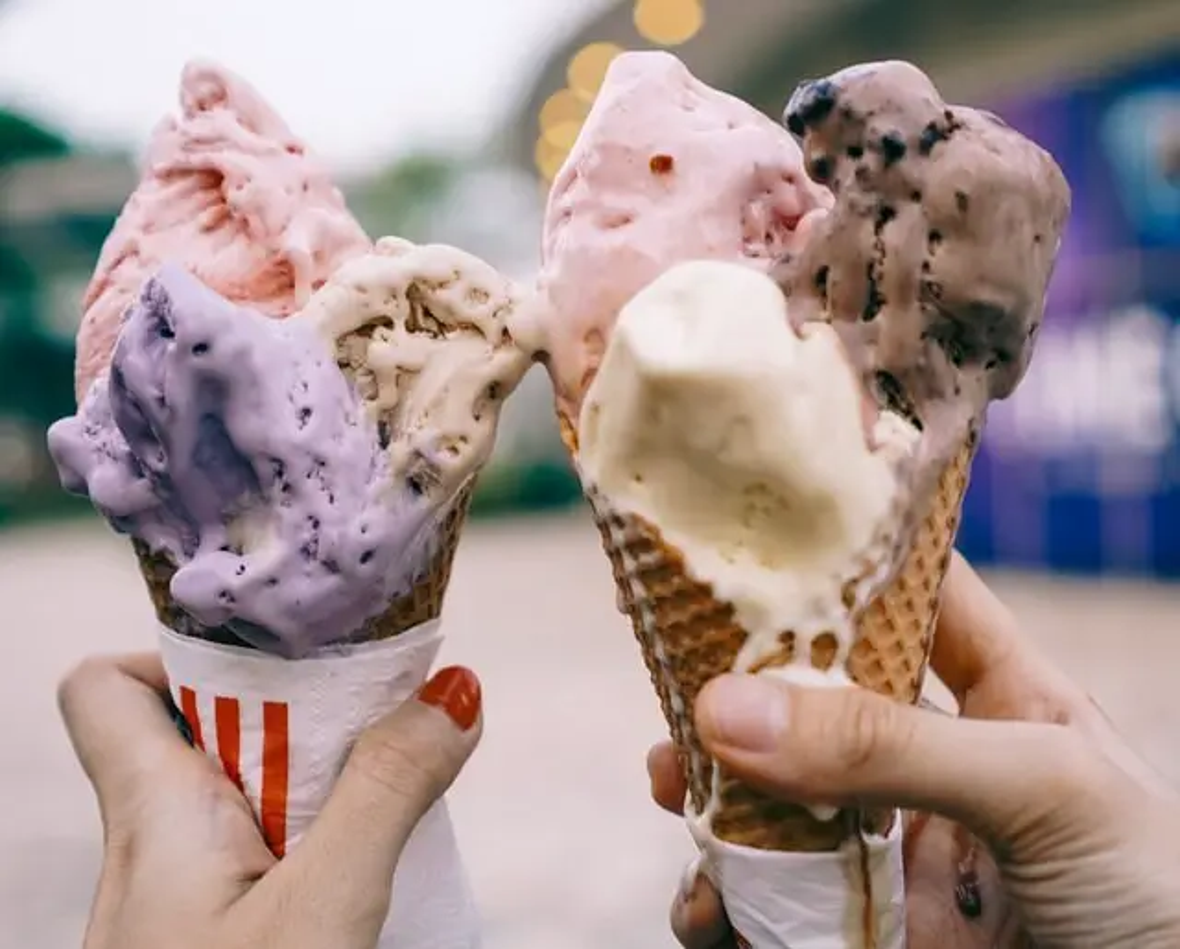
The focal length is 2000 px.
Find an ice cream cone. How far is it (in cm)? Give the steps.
Location: (718, 640)
Endpoints: (651, 677), (935, 610)
Apparent size = √((935 − 651)² + (677 − 610)²) = 292 px
Physical size ≈ 4.8 cm
Distance from the camera = focal length × physical size / apparent size = 2000 × 4.8 / 292 = 32.9 cm
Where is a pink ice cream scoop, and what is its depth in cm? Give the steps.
Location: (659, 203)
Endpoints: (537, 343), (743, 104)
Apparent size = √((743 − 537)² + (343 − 104)²) = 316 px
Physical size ≈ 5.4 cm
Distance from the camera = focal length × physical size / apparent size = 2000 × 5.4 / 316 = 34.2 cm
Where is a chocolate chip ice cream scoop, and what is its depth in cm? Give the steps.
Location: (922, 242)
Endpoints: (878, 65), (970, 422)
Apparent size = √((970 − 878)² + (422 − 65)²) = 369 px
Physical size ≈ 5.9 cm
Distance from the camera = focal length × physical size / apparent size = 2000 × 5.9 / 369 = 32.0 cm
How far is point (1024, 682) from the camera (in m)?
0.413
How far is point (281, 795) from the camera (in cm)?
35.7
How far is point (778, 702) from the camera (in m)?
0.309
